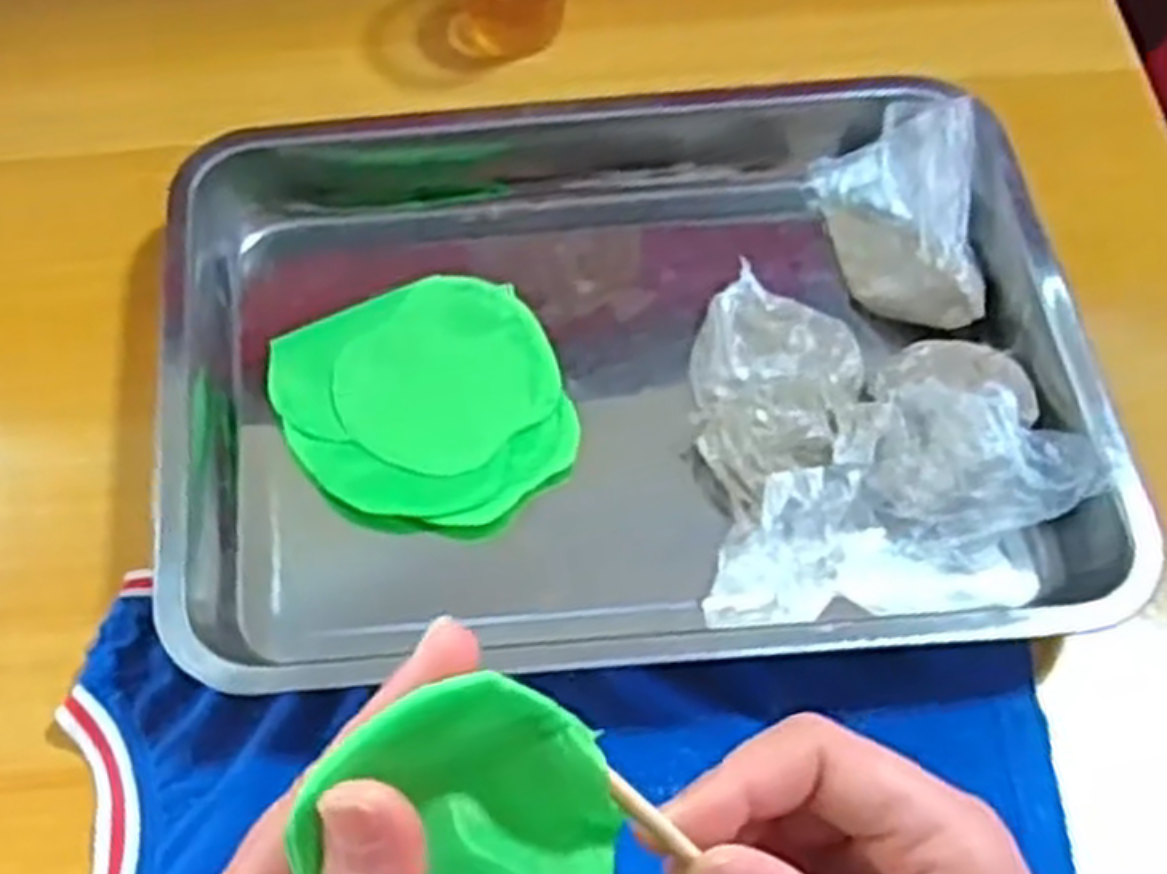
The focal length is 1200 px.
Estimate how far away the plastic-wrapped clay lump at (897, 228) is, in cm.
50.3
